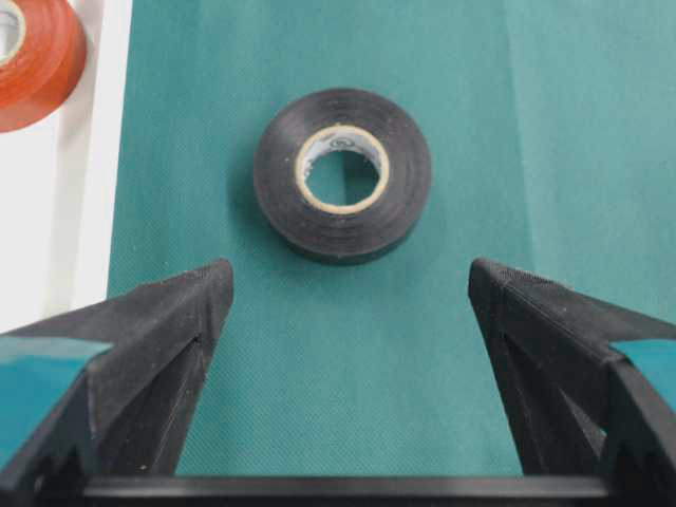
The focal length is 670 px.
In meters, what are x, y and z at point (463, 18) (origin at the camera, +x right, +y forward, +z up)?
(0.061, 0.300, 0.103)

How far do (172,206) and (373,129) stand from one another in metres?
0.089

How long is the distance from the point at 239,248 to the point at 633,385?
20.3 centimetres

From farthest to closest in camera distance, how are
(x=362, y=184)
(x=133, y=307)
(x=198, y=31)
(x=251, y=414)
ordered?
(x=198, y=31) → (x=362, y=184) → (x=251, y=414) → (x=133, y=307)

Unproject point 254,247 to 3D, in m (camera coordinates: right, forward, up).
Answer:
(-0.030, 0.274, 0.001)

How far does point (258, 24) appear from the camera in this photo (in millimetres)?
301

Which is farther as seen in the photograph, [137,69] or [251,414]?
[137,69]

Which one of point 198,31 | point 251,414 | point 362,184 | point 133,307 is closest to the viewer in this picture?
point 133,307

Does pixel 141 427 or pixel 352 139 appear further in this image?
pixel 352 139

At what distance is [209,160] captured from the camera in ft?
0.933

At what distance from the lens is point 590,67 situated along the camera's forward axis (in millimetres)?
292

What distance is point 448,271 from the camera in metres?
0.270

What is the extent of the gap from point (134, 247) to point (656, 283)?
0.210 metres

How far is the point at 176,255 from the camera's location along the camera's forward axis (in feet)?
0.898

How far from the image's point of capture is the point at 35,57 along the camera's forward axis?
27.5 centimetres

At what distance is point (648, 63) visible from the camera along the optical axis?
11.50 inches

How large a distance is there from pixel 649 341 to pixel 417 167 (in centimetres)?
17.0

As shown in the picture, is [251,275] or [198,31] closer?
[251,275]

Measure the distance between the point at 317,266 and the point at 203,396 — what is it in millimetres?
67

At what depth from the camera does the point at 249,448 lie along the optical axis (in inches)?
9.98

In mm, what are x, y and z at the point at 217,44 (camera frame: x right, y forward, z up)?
(-49, 299, 91)

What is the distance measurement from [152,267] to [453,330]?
123 mm

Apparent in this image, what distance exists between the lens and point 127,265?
0.895 ft
